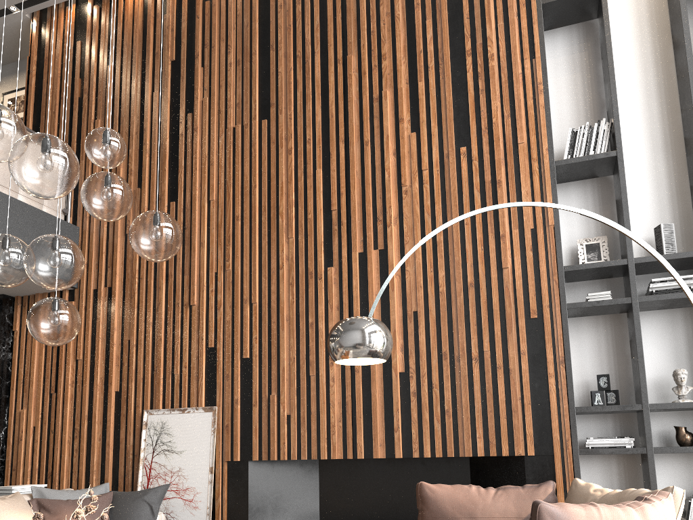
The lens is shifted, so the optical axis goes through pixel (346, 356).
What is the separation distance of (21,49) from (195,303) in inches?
170

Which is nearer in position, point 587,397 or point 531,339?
point 531,339

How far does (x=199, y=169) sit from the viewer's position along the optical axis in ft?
17.5

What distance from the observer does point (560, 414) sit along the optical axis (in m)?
4.04

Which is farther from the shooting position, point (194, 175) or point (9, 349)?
point (9, 349)

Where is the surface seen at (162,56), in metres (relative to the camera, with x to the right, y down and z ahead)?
(-1.76, -2.87, 5.68)

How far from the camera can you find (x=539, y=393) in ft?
13.5

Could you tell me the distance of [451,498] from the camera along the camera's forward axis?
3.17 metres

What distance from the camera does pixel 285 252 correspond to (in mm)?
4915

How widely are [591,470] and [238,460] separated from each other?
2707 mm

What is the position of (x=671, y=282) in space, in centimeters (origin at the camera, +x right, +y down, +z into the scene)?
(226, -52, 412)

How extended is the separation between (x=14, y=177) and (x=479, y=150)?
335 cm

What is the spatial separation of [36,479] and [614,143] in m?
5.66

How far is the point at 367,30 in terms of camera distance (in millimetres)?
4958

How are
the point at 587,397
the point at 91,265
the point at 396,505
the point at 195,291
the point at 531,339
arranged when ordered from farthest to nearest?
the point at 91,265 → the point at 195,291 → the point at 396,505 → the point at 587,397 → the point at 531,339

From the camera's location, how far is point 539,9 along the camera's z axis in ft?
15.2

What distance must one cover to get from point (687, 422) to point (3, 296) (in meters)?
6.05

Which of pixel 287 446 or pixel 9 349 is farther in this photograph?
pixel 9 349

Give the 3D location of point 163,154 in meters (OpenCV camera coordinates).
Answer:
(-1.69, -1.87, 5.47)

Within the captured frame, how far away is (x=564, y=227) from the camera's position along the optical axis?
184 inches

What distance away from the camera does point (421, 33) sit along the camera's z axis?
4.78m

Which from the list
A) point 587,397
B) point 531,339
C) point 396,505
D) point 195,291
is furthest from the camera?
point 195,291

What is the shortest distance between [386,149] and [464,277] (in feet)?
4.04
